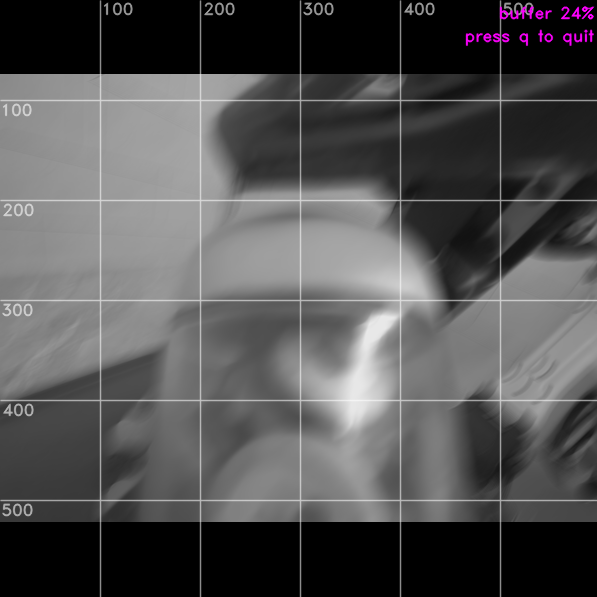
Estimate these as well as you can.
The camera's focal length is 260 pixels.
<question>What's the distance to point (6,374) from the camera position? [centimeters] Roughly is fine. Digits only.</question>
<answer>30</answer>
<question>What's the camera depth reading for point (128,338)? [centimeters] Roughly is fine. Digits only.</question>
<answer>41</answer>
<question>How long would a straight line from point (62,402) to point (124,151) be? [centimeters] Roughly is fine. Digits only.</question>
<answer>47</answer>
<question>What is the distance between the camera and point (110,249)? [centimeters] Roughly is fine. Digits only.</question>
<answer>60</answer>
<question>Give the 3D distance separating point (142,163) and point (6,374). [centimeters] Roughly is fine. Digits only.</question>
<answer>45</answer>
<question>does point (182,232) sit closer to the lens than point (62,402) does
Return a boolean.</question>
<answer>False</answer>
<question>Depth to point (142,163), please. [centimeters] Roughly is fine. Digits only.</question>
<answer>58</answer>
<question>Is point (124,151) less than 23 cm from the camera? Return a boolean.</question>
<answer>False</answer>
